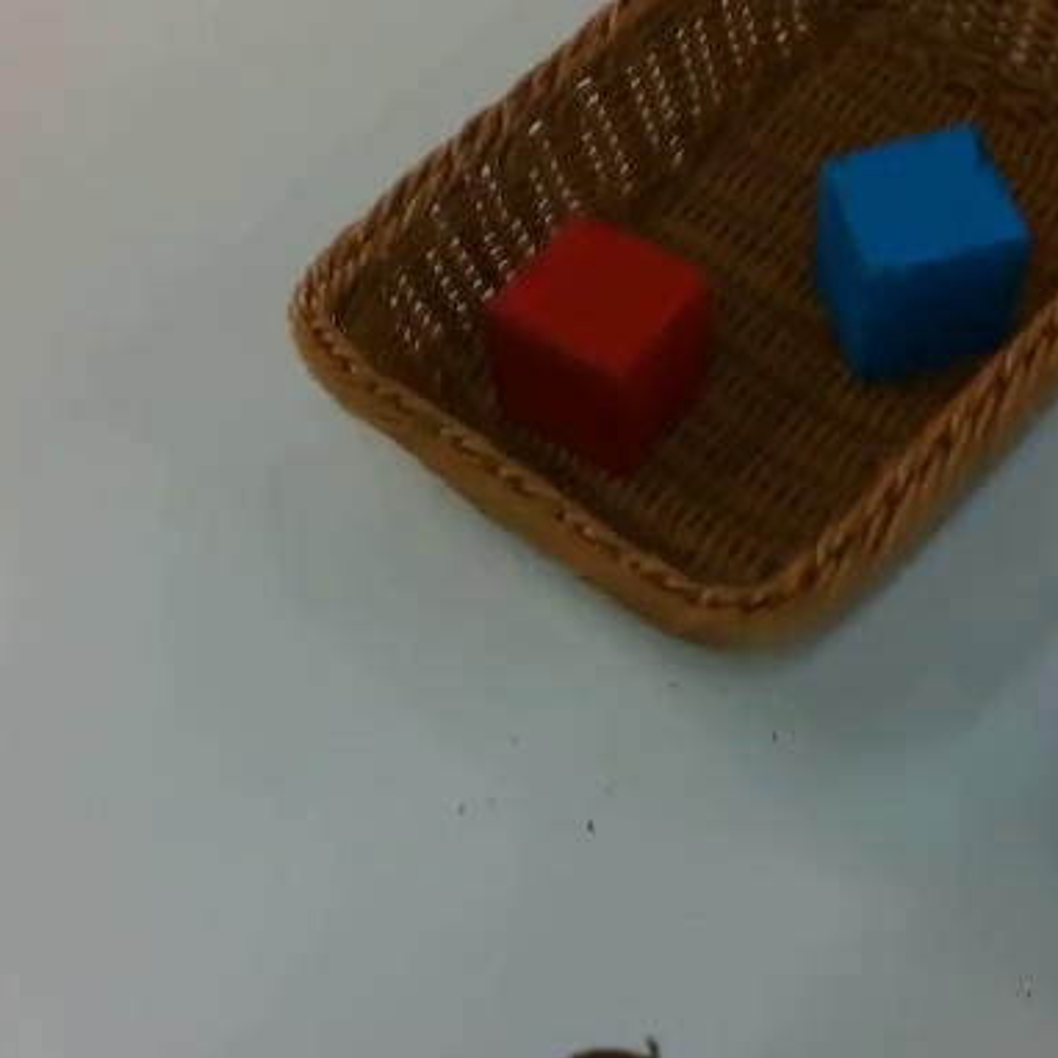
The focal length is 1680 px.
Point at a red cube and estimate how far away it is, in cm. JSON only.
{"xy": [602, 319], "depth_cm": 49.9}
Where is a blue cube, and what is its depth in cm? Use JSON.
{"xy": [923, 242], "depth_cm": 50.4}
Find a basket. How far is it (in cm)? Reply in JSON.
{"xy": [682, 123], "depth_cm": 58.9}
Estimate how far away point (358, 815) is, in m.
0.494
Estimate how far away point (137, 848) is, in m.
0.493
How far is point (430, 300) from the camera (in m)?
0.543
